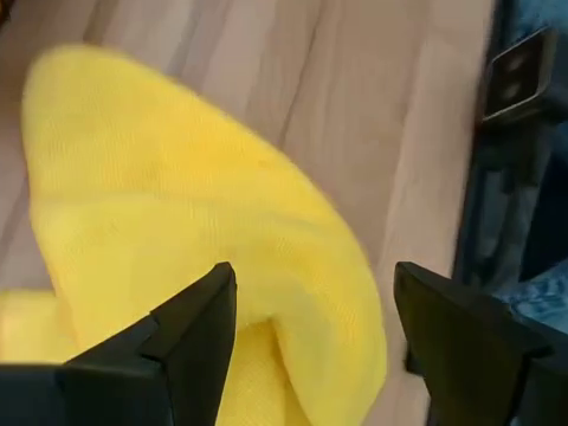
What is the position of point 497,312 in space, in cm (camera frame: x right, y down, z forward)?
(4.0, 1.9, 7.2)

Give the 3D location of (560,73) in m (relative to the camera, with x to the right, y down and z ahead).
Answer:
(0.144, -0.073, 0.202)

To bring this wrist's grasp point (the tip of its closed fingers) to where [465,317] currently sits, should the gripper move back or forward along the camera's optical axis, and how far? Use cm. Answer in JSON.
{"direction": "back", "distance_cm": 3.8}

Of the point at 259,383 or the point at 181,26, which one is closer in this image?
the point at 259,383

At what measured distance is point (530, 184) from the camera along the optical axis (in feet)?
0.754

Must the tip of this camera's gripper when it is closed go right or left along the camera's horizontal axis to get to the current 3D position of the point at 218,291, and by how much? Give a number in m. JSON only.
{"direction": "left", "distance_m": 0.023}

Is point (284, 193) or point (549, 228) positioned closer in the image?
point (284, 193)

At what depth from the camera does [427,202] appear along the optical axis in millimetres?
243

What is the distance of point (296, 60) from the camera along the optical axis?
0.781 ft

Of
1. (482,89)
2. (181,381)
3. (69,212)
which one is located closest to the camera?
(181,381)

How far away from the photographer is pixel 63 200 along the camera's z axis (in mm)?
172

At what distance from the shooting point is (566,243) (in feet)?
1.931

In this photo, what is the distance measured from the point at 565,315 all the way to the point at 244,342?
435 mm

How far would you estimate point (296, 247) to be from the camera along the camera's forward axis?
0.618ft

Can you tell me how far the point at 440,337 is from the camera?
0.080m

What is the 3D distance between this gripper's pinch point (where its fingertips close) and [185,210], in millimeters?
81

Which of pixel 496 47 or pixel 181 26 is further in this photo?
pixel 496 47

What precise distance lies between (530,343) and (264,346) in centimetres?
15.6

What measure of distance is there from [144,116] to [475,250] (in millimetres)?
205

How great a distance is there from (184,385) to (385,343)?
0.161 m

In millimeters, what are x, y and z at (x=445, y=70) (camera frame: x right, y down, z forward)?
(109, -96, 260)

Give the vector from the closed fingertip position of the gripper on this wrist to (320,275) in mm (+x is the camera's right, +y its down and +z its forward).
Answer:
(10, 10, 81)

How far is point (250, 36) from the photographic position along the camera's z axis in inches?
9.21

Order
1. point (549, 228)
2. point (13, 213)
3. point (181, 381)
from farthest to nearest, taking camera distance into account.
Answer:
point (549, 228), point (13, 213), point (181, 381)

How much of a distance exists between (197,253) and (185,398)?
3.96 inches

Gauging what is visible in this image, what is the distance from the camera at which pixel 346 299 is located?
19.4cm
